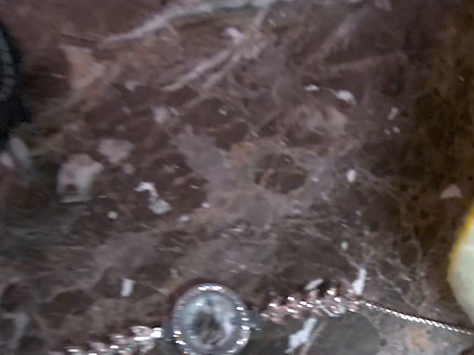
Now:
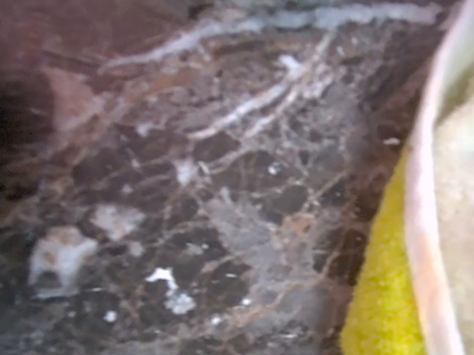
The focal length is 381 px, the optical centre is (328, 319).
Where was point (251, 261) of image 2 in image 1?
[208, 177]
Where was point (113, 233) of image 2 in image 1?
[112, 158]
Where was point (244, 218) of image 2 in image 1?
[203, 146]
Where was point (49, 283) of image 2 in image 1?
[71, 192]
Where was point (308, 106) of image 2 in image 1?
[248, 64]
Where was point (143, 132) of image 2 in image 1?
[131, 87]
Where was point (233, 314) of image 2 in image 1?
[196, 214]
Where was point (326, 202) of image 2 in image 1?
[262, 134]
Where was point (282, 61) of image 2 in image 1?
[228, 32]
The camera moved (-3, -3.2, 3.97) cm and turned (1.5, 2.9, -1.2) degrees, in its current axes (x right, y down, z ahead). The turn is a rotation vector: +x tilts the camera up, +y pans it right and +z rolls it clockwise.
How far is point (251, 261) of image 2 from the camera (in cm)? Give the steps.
In image 1: (208, 177)
Lens distortion: small, but non-square pixels can throw off triangulation
Depth by eye ≈ 9.8 cm
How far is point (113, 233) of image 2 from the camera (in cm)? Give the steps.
In image 1: (112, 158)
Lens distortion: small, but non-square pixels can throw off triangulation
Depth by eye ≈ 9.3 cm
